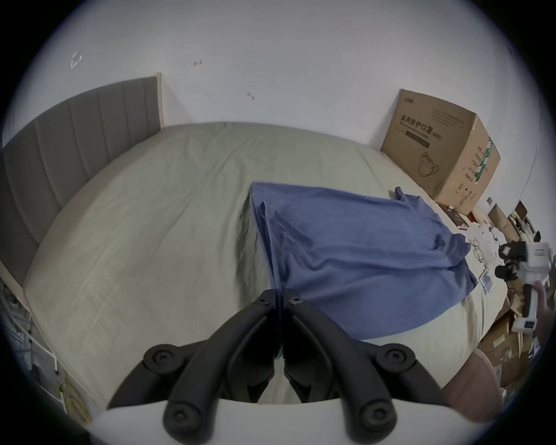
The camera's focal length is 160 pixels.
1. I'm wondering how far the point at (249, 295) is from the point at (301, 107). [inches] Digits only.
39.6
2. Does the point at (229, 294) or the point at (301, 107) sit farther from the camera?
point at (301, 107)
3. Out of the point at (249, 295) and the point at (311, 224), which one is the farther away?
point at (311, 224)
